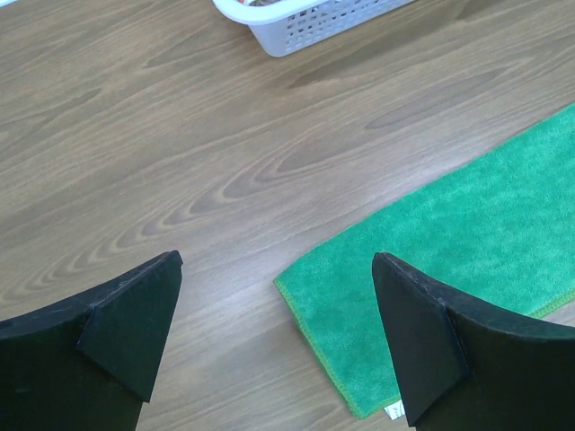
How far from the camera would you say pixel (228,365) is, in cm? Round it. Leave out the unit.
31

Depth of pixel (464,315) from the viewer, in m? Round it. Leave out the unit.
0.08

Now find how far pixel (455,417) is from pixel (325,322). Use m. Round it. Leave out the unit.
0.23

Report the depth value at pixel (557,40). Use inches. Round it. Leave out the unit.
14

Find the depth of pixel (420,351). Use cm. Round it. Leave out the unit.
10

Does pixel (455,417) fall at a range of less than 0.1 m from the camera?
Yes

